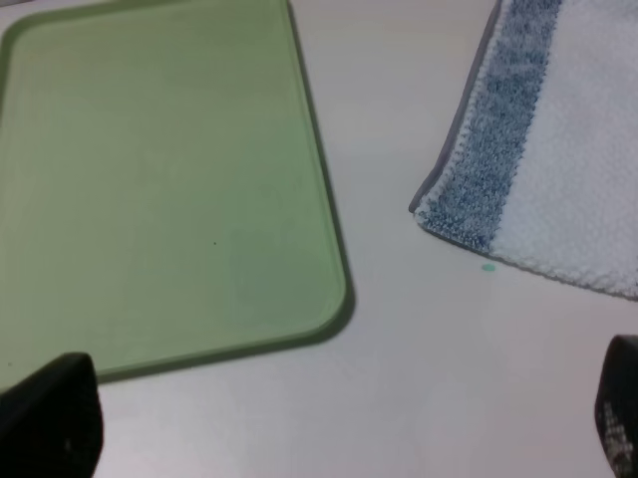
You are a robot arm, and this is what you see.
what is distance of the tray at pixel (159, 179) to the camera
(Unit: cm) 46 cm.
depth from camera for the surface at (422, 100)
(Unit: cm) 48 cm.
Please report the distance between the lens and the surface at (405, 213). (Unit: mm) 427 mm.
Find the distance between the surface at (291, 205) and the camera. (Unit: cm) 44 cm.
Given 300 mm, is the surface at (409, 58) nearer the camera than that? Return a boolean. False
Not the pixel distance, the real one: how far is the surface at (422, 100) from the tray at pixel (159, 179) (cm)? 21 cm.
